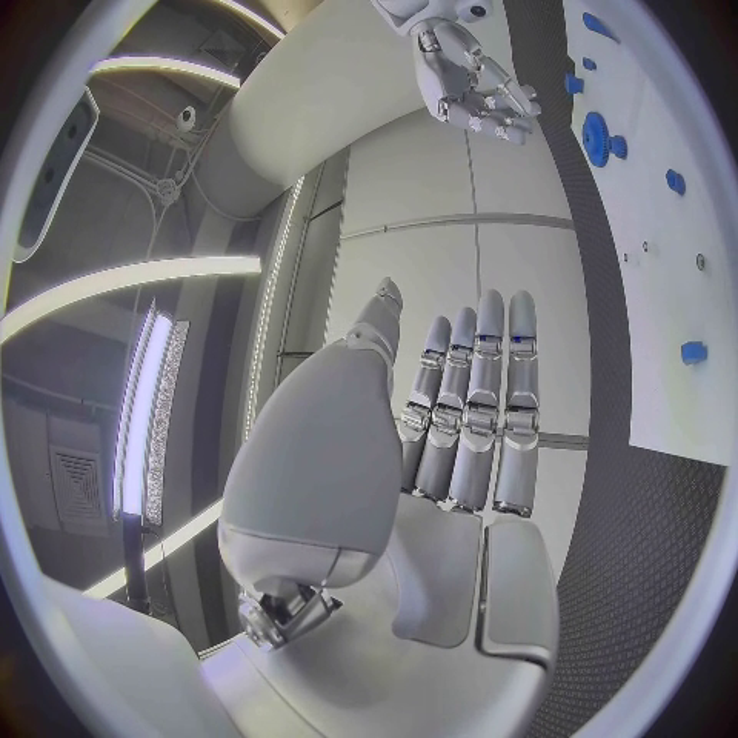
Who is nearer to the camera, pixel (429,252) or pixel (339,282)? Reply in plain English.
The nearer one is pixel (429,252).
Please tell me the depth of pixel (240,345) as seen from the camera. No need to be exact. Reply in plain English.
Roughly 1.5 meters from the viewpoint.
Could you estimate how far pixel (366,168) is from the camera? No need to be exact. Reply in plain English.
About 1.2 meters from the camera.
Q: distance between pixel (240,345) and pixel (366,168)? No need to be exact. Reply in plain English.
I get 1.5 meters.
